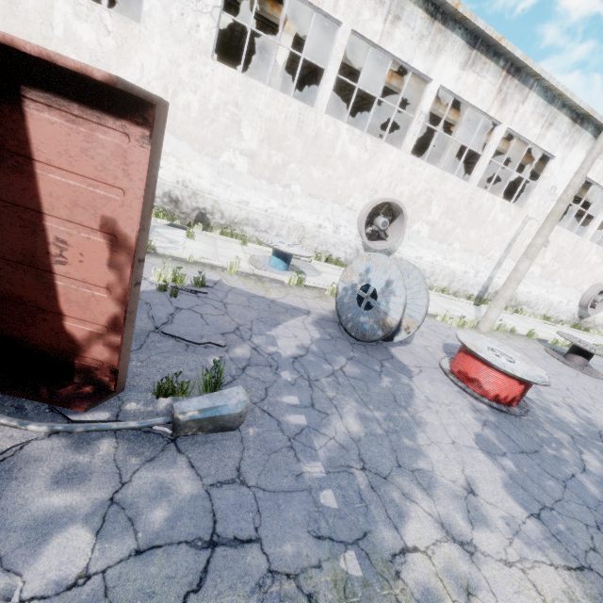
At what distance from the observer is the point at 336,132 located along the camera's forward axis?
453 inches

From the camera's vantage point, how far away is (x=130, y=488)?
8.90ft

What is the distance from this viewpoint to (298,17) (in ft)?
39.2

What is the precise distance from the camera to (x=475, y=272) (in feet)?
54.6

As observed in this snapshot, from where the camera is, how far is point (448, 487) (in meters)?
3.99

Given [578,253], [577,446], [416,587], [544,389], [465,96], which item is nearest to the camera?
[416,587]

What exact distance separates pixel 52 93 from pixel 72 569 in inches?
139

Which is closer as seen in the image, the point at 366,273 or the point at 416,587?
the point at 416,587

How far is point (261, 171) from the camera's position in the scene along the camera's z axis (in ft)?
37.3

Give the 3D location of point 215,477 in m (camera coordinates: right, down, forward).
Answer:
(-0.88, 1.79, 3.07)

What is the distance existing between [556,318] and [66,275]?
86.9 feet

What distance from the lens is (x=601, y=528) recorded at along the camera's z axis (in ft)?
14.0

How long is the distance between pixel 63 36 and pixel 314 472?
41.4 ft

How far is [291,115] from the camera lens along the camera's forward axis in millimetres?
10836

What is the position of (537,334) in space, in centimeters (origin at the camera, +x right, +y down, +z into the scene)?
(1108, 153, 1416)

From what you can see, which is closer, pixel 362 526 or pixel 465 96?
pixel 362 526

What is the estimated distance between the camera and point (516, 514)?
396 centimetres

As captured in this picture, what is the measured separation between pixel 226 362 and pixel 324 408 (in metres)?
1.70

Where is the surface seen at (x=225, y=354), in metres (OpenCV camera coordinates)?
(-1.25, 0.88, 4.99)

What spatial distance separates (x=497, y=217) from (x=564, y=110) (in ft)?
16.7

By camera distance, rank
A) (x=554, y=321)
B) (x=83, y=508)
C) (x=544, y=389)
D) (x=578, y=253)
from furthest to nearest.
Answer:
(x=554, y=321) → (x=578, y=253) → (x=544, y=389) → (x=83, y=508)

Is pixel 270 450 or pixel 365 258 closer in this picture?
pixel 270 450

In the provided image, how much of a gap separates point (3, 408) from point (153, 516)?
1.88 metres
